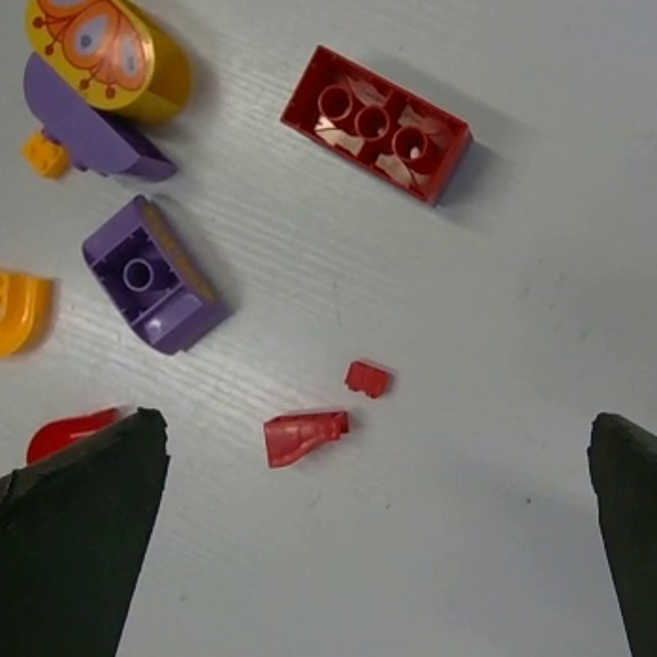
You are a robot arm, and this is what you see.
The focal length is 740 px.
Query: The red brick at (373, 123) doesn't move. Which way, right or left, does the purple brick at (153, 273) need to travel in the image to reach it?
Result: right
Query: If the robot picked up the red brick at (373, 123) and carried it over to the purple brick at (153, 273), would it move up or down in the image?
Result: down
